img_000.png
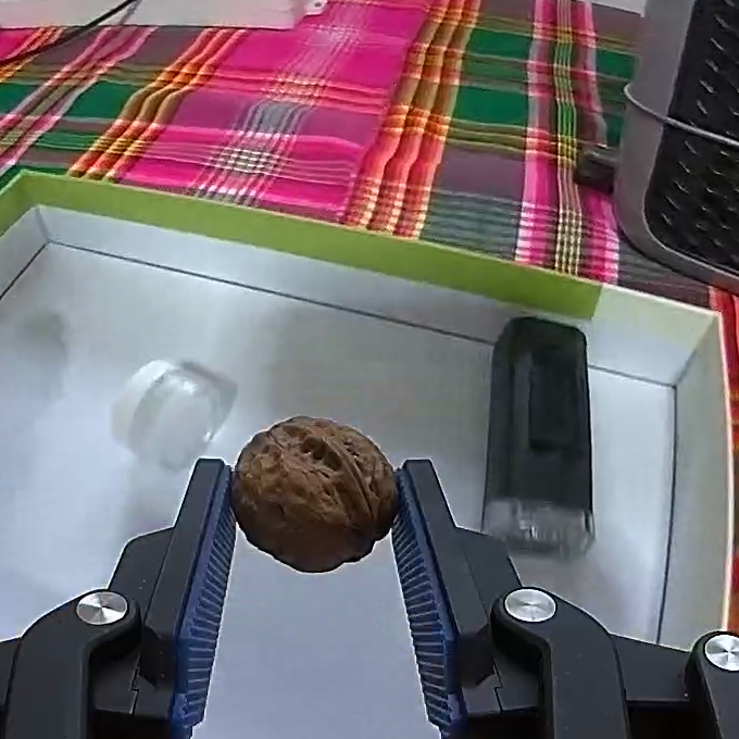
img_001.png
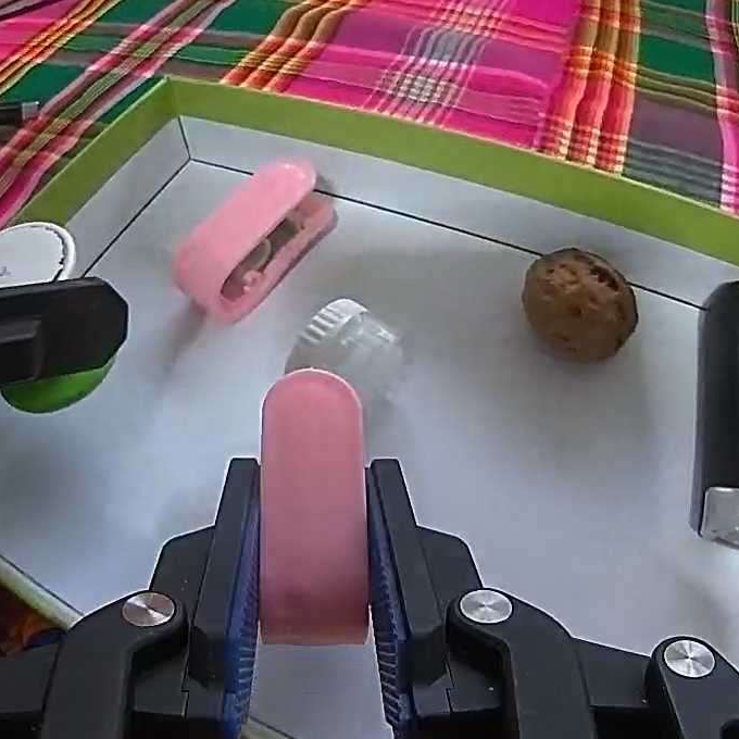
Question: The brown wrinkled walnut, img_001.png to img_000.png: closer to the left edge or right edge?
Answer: Left edge

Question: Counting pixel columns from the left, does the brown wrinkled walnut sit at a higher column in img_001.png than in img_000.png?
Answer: Yes

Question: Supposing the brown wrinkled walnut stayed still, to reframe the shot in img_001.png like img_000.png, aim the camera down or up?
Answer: Up

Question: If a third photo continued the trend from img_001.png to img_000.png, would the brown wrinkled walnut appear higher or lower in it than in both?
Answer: Lower

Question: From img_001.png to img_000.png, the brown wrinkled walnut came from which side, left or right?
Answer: Right

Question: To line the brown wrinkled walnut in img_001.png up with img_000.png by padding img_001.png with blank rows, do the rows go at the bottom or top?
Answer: Top

